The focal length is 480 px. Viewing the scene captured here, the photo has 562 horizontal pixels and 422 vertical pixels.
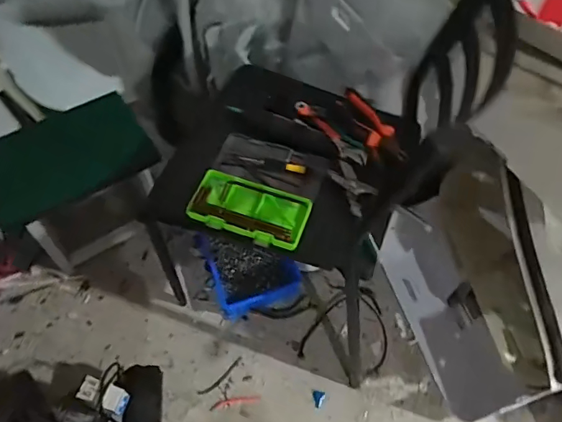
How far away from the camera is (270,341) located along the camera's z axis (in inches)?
44.74

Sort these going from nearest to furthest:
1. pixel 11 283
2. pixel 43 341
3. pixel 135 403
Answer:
pixel 135 403, pixel 43 341, pixel 11 283

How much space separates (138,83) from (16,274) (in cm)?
72.7

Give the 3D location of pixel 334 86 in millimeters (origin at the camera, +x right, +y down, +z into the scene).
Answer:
(119, -274, 1055)

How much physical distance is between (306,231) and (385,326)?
47.5cm

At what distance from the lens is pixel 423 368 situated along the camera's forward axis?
1.121 m

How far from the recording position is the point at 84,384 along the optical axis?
80.6 centimetres

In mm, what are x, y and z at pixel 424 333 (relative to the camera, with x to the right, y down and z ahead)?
(349, 297, 1156)

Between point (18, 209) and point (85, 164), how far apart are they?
0.207 meters

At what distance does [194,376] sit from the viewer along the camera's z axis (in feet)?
3.592

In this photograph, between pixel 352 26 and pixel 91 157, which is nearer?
pixel 352 26

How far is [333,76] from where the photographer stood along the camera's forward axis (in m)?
1.046

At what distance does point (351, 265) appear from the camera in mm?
767

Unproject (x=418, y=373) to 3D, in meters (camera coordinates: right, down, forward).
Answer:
(0.321, 0.379, 1.112)

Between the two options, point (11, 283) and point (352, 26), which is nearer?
point (352, 26)

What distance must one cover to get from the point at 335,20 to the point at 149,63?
0.840m

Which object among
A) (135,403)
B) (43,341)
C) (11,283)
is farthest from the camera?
(11,283)

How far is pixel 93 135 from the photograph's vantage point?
1198 millimetres

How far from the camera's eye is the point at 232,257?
4.048 ft

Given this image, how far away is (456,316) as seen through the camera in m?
1.162

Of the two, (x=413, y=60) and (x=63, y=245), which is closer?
(x=413, y=60)

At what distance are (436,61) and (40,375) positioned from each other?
1.030 metres

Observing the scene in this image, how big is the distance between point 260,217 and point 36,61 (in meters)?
0.902
